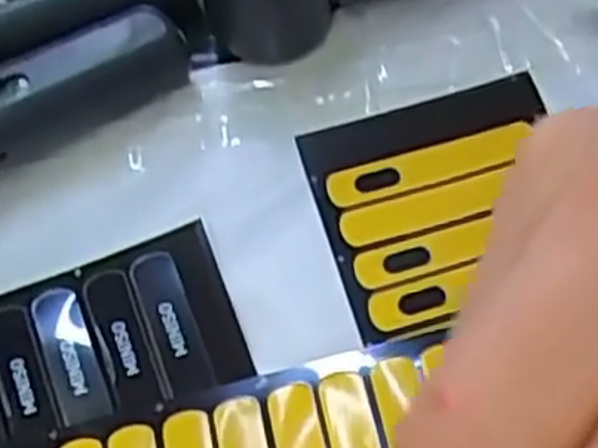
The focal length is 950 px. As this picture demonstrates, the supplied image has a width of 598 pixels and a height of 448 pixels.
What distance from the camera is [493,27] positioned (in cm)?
43.3

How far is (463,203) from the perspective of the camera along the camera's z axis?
1.261 feet

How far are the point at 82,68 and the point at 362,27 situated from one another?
0.404 feet

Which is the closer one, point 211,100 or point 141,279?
point 141,279

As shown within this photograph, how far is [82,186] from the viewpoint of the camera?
1.363 feet

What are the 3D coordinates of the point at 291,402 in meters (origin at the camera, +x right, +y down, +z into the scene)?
(-0.002, 0.066, 0.347)

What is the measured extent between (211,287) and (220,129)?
0.080 metres

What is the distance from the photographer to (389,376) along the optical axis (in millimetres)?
346

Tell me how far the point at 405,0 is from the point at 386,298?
15.0 centimetres

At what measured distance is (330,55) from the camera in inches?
17.05

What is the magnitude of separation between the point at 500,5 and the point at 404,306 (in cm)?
16.1

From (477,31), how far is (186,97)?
5.29 inches

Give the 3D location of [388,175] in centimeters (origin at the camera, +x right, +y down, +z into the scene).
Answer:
(3.8, -2.0, 39.4)

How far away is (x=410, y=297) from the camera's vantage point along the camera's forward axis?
0.369 metres

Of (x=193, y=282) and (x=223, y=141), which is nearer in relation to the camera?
(x=193, y=282)

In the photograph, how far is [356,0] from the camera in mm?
434

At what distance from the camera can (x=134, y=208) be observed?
0.420 metres

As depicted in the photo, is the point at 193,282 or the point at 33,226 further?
the point at 33,226

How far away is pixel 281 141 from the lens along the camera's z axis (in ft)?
1.357

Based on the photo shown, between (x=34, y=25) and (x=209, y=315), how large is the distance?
0.154m

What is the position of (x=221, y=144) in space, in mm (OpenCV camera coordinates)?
(-32, -34, 419)
